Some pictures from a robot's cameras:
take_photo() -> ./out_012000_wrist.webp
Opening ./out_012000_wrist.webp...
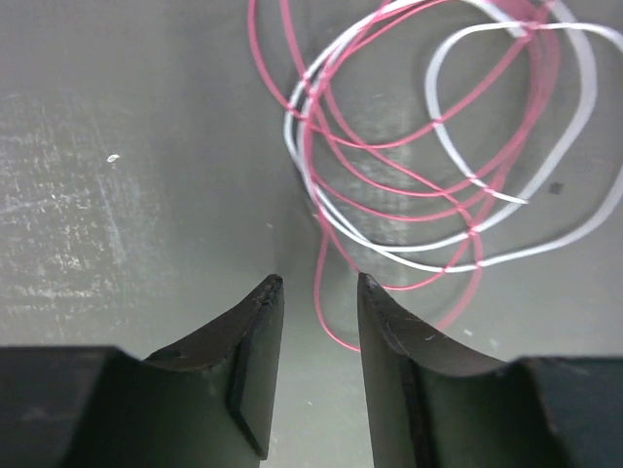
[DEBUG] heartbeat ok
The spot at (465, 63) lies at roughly 0.144m from the camera.
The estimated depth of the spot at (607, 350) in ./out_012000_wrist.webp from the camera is 0.203m.
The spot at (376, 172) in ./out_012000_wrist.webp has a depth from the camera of 0.150m.
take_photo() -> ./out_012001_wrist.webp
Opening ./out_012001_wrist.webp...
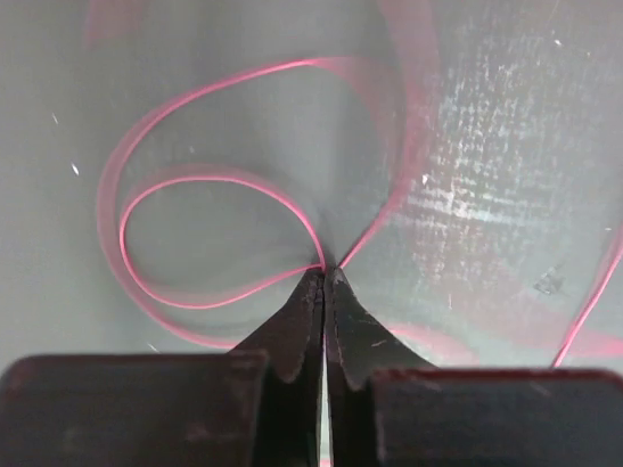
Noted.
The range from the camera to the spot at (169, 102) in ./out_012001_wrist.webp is 0.123m.
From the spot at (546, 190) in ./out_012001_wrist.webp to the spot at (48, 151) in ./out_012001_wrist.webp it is 0.151m.
